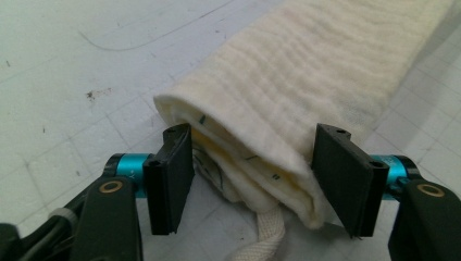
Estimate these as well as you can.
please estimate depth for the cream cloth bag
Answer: Roughly 11 centimeters
